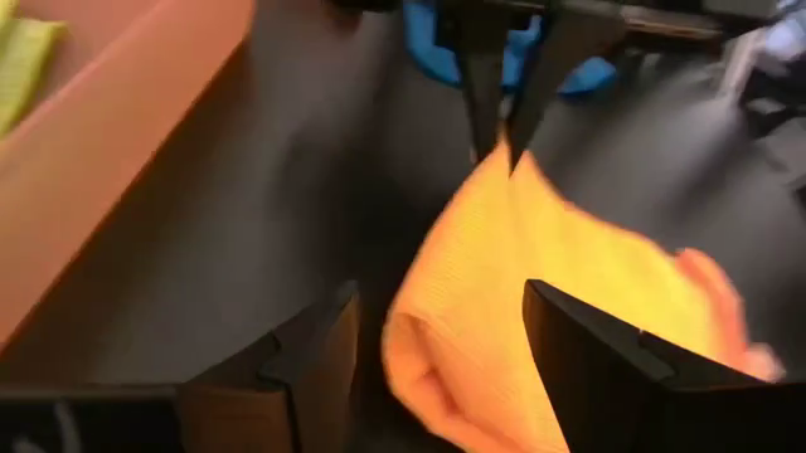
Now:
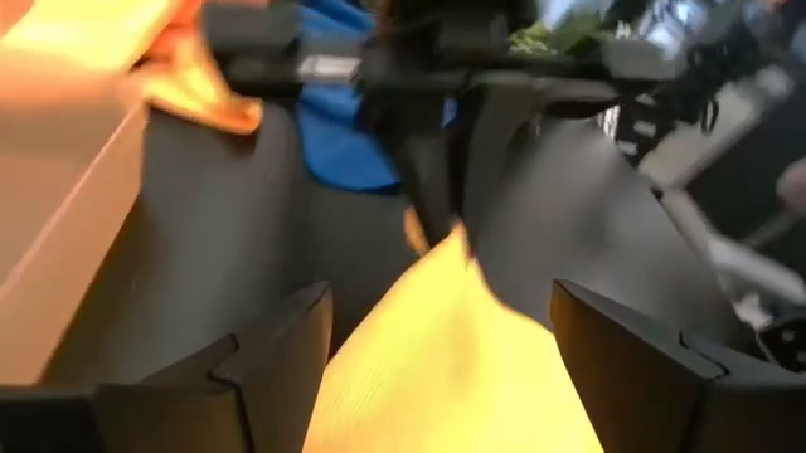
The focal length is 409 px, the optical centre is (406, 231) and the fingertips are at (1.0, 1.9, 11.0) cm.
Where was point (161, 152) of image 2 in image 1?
[271, 16]
